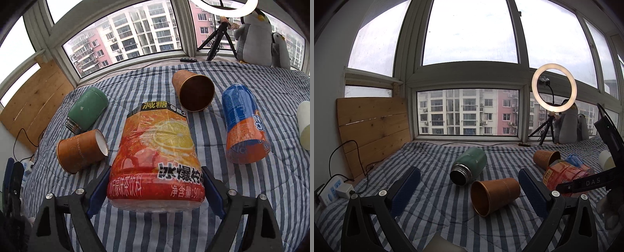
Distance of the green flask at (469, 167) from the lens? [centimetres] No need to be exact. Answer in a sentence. The camera sees the green flask at (469, 167) at a depth of 27cm.
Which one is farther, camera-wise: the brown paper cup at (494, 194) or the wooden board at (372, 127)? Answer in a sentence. Looking at the brown paper cup at (494, 194) and the wooden board at (372, 127), the one further back is the wooden board.
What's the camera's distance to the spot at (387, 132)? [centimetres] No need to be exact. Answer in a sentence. Along the camera's viewing axis, the spot at (387, 132) is 46cm out.
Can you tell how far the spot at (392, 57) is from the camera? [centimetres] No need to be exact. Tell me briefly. The spot at (392, 57) appears at a camera distance of 50cm.
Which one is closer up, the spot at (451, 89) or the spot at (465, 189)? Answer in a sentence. Of the spot at (451, 89) and the spot at (465, 189), the lower depth value goes to the spot at (465, 189).
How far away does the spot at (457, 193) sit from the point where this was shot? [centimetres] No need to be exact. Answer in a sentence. Relative to the camera, the spot at (457, 193) sits at a depth of 25cm.
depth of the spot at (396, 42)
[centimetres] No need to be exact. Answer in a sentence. The distance from the camera to the spot at (396, 42) is 48cm.
